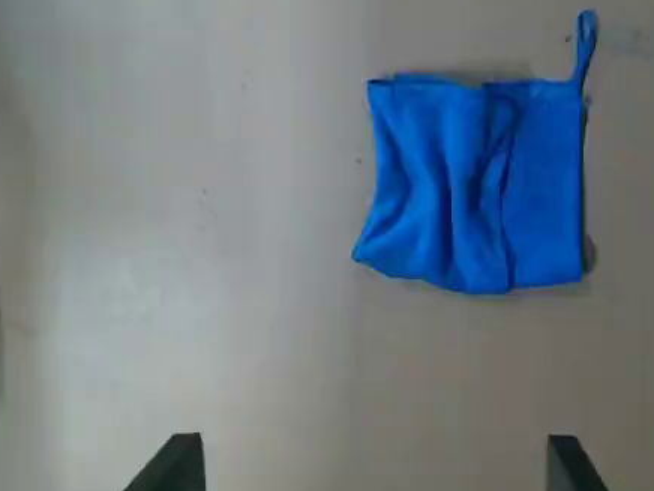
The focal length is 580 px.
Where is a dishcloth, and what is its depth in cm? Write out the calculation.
Pixel: (479, 180)
Edges: (374, 148), (582, 153)
Span in pixels = √((582 - 374)² + (153 - 148)²) = 208 px
Physical span ≈ 14.3 cm
Depth = focal length × physical span / span in pixels = 580 × 14.3 / 208 = 39.9 cm
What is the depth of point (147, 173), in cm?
42.2
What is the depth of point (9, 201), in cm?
43.1
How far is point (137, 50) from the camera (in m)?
0.40
